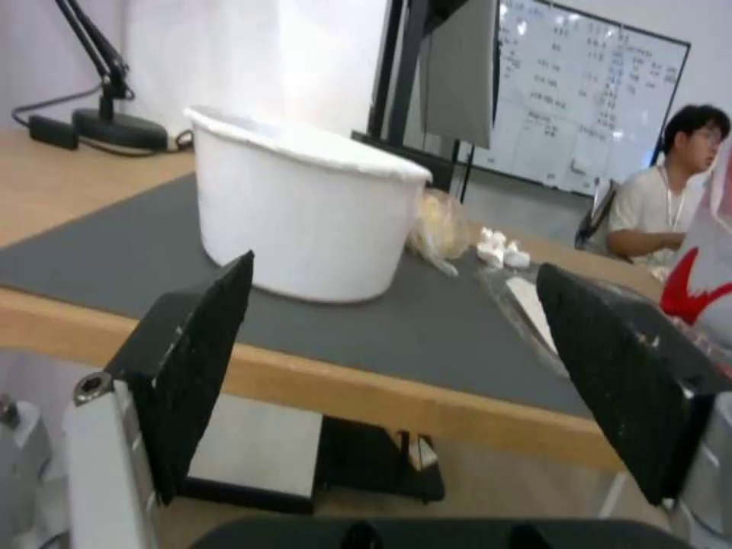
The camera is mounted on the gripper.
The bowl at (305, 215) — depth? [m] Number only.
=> 0.266
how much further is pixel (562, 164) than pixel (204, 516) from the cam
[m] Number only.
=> 1.932
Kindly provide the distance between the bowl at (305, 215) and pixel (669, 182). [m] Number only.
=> 2.367
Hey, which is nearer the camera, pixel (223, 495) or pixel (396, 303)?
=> pixel (396, 303)
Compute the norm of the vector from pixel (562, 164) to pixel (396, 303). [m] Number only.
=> 3.159
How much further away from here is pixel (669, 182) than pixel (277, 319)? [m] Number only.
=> 1.668
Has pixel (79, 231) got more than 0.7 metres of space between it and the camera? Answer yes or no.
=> No.
